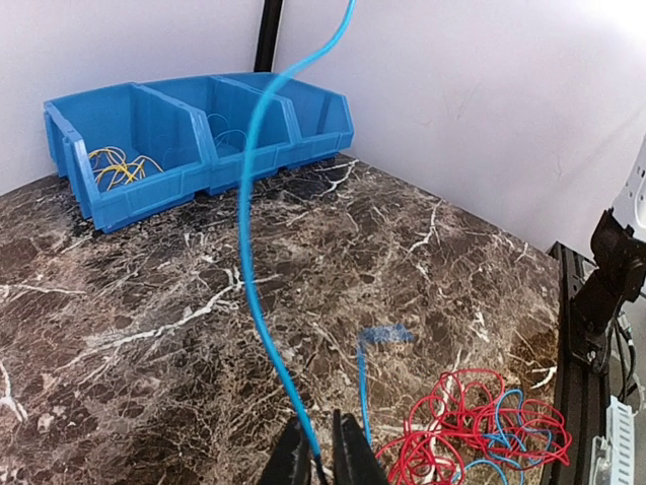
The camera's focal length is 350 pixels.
Query: Does the camera see the spot at x=319, y=183 at a greater distance than the spot at x=562, y=420?
Result: Yes.
Query: Tell me the distance between the camera and the spot at x=284, y=307. I need it in cm.
Result: 31.4 centimetres.
Query: From where this photo was taken, how far away is the spot at x=324, y=22 in cm?
Result: 63.4 centimetres.
Query: Quick one: the spot at x=187, y=243 nearer the lens than the spot at x=149, y=150?
Result: Yes.
